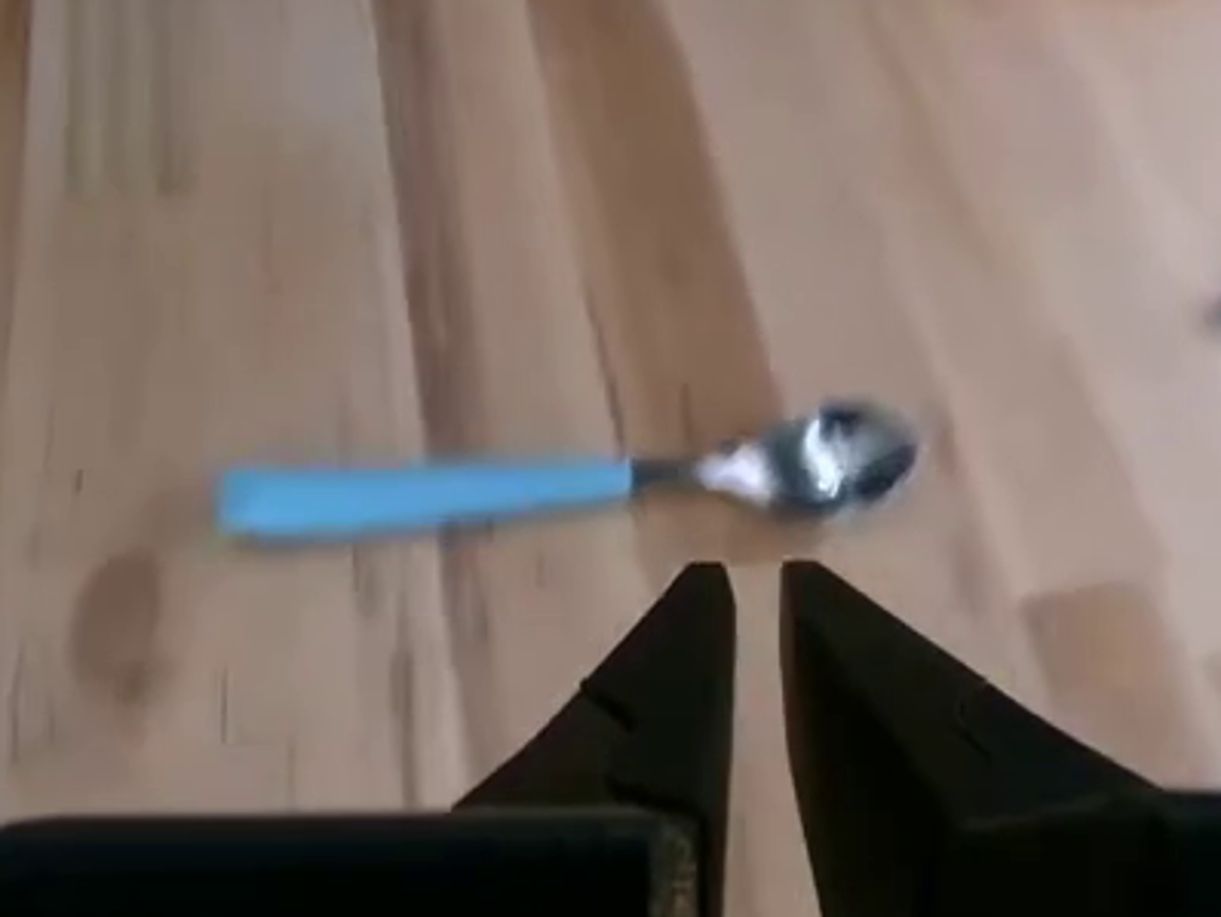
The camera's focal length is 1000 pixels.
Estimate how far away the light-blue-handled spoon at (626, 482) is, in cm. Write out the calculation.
Real span ≈ 15.8 cm
Endpoints: (222, 527), (915, 450)
Apparent span = sqrt((915 - 222)^2 + (527 - 450)^2) = 697 px
Distance from the camera = focal length * real span / apparent span = 1000 * 15.8 / 697 = 22.7 cm
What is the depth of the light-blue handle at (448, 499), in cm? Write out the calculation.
Real span ≈ 8.8 cm
Endpoints: (218, 507), (629, 493)
Apparent span = sqrt((629 - 218)^2 + (507 - 493)^2) = 411 px
Distance from the camera = focal length * real span / apparent span = 1000 * 8.8 / 411 = 21.4 cm
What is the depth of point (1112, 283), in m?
0.285
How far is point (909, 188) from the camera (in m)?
0.287
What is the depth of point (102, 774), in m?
0.189
